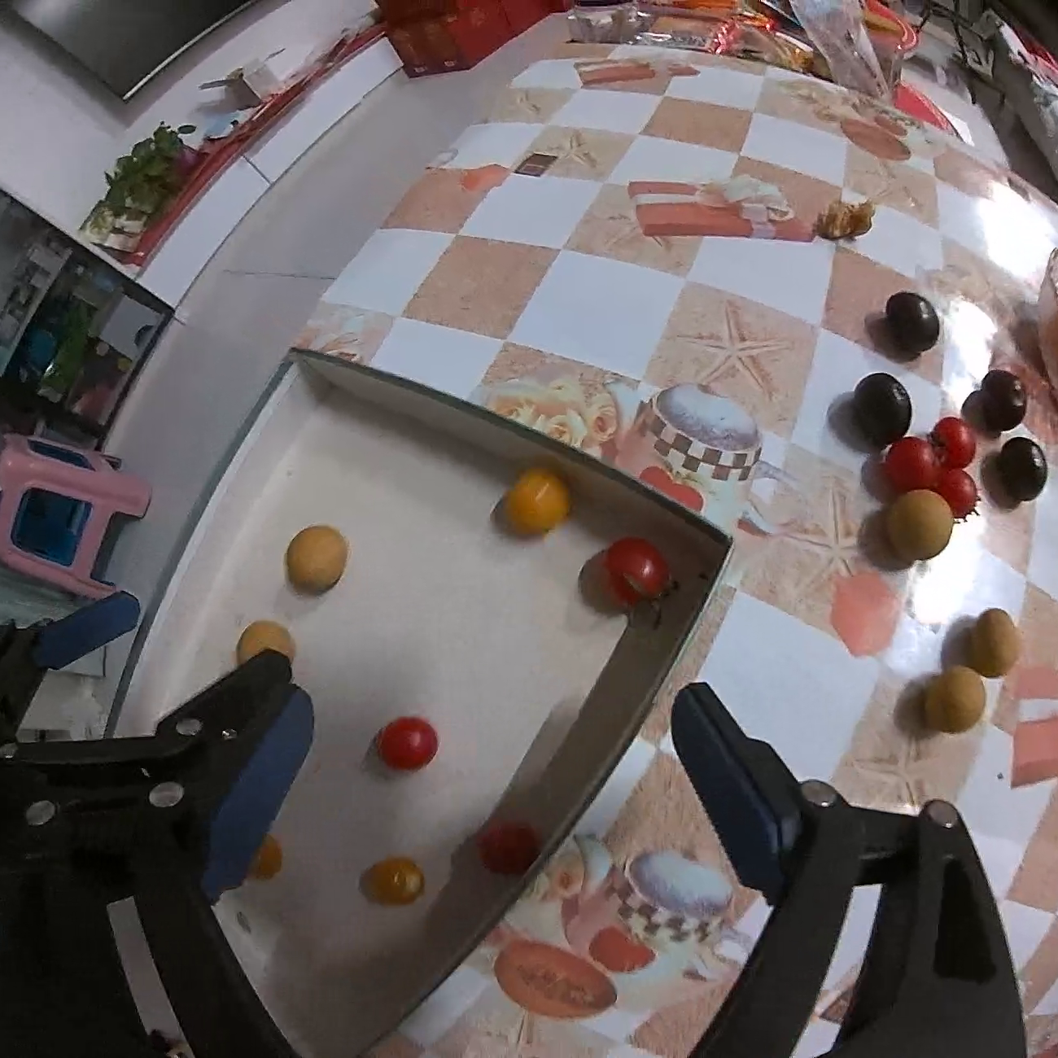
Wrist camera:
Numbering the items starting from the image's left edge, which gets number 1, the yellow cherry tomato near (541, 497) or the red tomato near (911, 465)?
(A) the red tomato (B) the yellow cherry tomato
(B) the yellow cherry tomato

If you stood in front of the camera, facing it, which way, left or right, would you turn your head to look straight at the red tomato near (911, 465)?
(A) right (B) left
(B) left

